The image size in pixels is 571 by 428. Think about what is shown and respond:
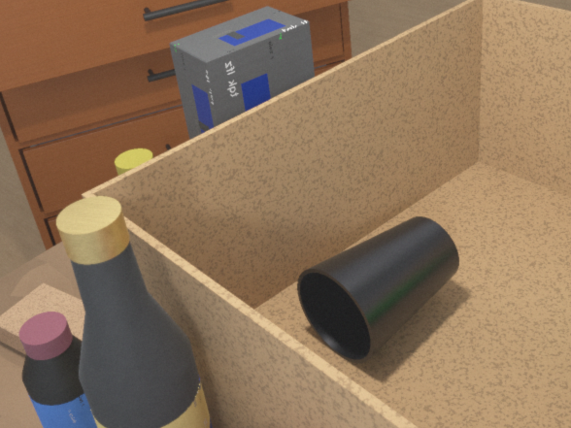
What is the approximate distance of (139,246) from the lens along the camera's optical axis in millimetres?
445

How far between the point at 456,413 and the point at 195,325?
0.198 m

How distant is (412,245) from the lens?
56.3 centimetres

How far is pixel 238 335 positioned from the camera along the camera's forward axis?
391 mm

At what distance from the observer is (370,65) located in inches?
24.02

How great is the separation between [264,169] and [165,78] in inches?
30.46

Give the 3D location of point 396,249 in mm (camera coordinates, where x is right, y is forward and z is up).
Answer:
(79, 556, -26)

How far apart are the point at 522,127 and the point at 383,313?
0.273 m

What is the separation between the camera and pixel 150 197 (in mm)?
513

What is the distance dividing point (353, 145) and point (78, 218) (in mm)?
328

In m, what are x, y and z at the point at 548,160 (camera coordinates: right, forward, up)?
(0.235, 0.702, 0.048)

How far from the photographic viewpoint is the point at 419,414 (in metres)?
0.521

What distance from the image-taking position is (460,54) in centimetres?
68.3

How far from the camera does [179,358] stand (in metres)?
0.389

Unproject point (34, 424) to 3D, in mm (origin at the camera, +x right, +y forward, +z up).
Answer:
(-183, 555, -153)

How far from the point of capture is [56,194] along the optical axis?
133.7 cm

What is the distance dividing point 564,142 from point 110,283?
0.467m
